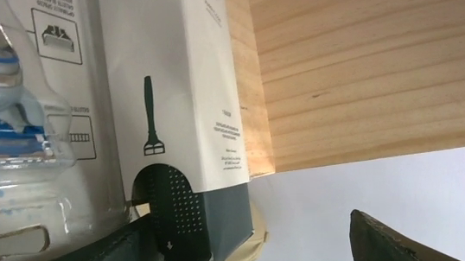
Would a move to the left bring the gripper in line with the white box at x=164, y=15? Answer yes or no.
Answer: yes
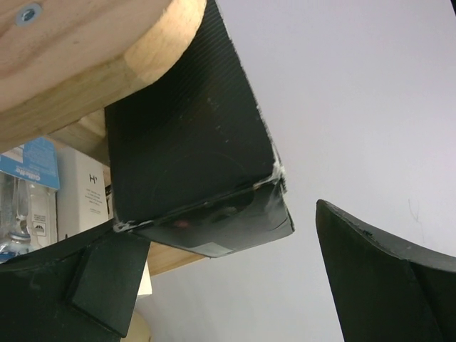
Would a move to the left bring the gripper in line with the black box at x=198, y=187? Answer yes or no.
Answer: yes
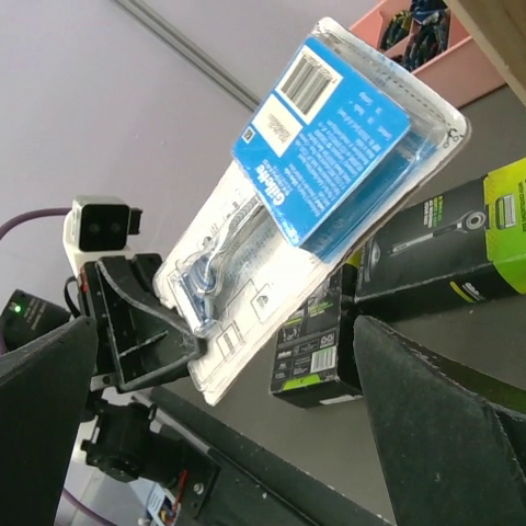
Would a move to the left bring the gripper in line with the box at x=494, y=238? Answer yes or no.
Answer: no
